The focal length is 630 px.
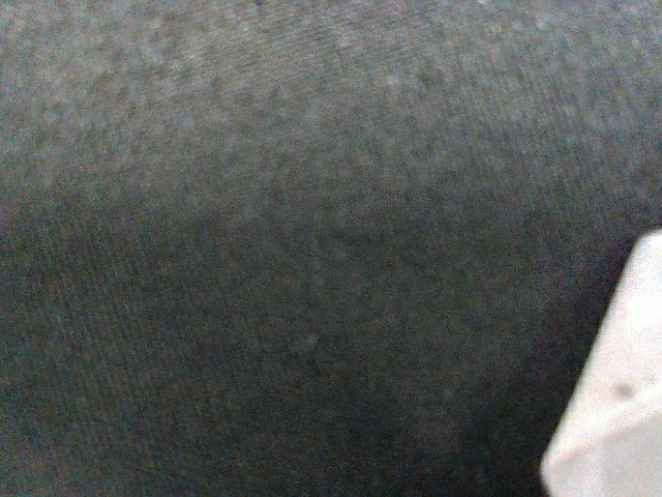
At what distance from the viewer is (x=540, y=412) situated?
0.049m

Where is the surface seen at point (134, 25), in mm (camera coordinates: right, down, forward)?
(-15, -17, 49)

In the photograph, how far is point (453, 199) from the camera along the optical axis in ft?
0.159

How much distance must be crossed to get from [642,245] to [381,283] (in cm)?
2.0

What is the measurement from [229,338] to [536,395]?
2.4 centimetres

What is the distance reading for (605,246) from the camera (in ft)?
0.159

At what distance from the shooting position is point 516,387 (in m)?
0.049

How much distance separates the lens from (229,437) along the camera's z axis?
4.9cm

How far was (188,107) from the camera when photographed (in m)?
0.049

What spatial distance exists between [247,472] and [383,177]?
0.99 inches

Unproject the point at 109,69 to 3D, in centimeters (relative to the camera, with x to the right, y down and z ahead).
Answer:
(-1.7, -1.4, 4.9)

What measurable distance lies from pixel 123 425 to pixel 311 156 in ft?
0.083

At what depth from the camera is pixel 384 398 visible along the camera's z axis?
0.049m

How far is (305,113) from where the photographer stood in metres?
0.049

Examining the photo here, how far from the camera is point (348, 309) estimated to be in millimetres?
49

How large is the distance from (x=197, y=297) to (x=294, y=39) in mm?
21

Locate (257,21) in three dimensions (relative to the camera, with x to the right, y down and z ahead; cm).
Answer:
(-0.6, -1.8, 4.9)
